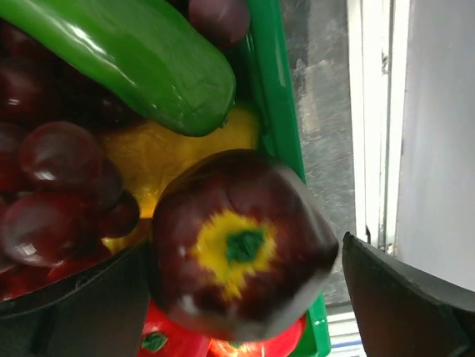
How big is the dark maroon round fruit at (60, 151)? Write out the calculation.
True size ≈ 1.9 cm
Edge pixels: (60, 122), (60, 190)
Size in the image = 190 - 122 = 68 px
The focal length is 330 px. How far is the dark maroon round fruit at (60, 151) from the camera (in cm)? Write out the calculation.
Depth = focal length × true size / size in the image = 330 × 1.9 / 68 = 9.2 cm
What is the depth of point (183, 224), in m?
0.101
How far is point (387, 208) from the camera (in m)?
0.314
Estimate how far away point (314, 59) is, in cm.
18.2
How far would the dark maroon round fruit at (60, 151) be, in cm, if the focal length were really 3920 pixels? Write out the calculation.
Depth = focal length × true size / size in the image = 3920 × 1.9 / 68 = 109.5 cm
